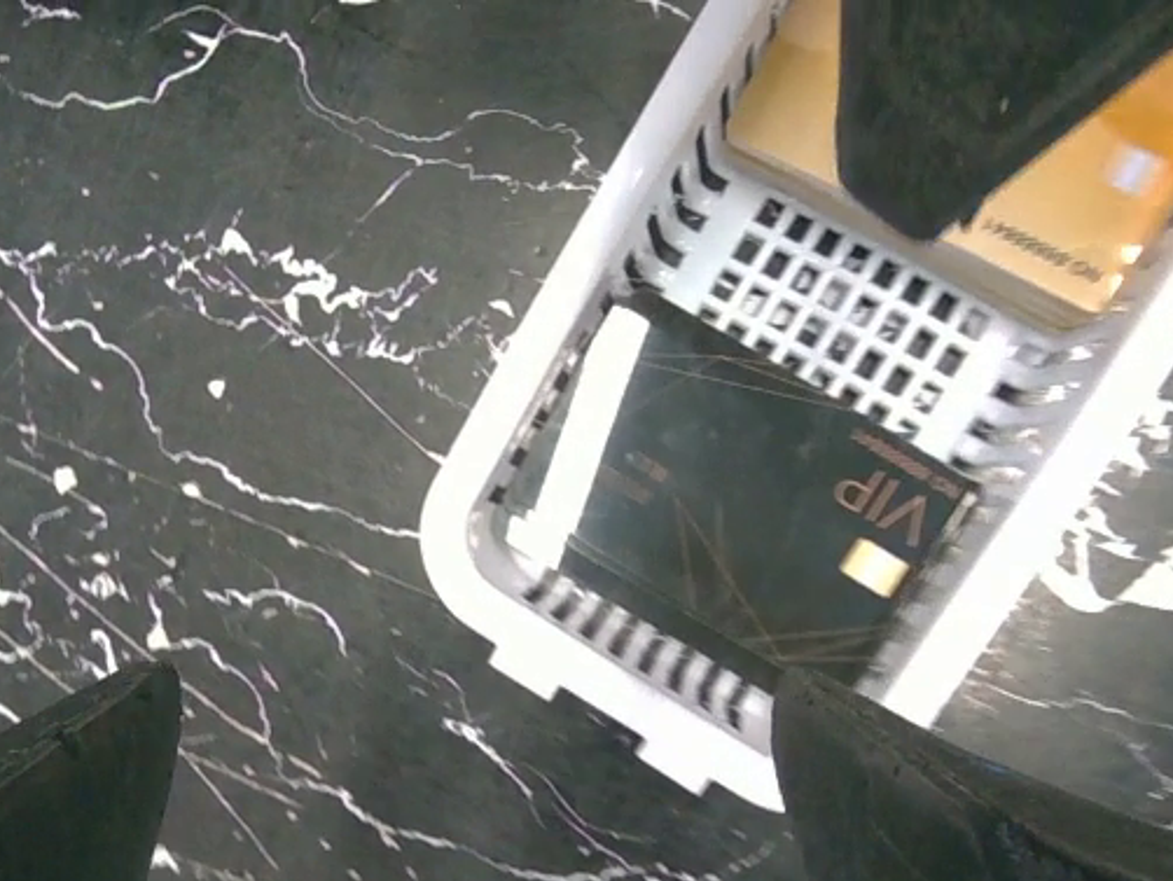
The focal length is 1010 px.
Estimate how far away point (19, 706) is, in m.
0.270
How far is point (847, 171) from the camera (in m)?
0.105
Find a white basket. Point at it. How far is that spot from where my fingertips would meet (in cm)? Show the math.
Where the fingertips would meet: at (470, 691), depth ≈ 14.9 cm
White basket: at (1017, 403), depth ≈ 22.3 cm
Forward = object depth - fingertip depth = 22.3 - 14.9 = 7.4 cm
Right of the fingertips ≈ 12.0 cm
Down from the fingertips ≈ -5.5 cm
Total distance = √(forward² + right² + down²) = √(7.4² + 12.0² + (-5.5)²) = 15.1 cm
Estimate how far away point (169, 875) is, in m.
0.264
